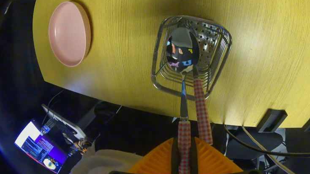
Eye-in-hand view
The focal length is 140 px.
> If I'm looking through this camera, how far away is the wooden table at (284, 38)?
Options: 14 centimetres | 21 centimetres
14 centimetres
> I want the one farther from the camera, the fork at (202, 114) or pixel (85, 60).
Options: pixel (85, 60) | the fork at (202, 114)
pixel (85, 60)
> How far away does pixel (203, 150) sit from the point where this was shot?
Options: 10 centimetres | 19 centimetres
10 centimetres
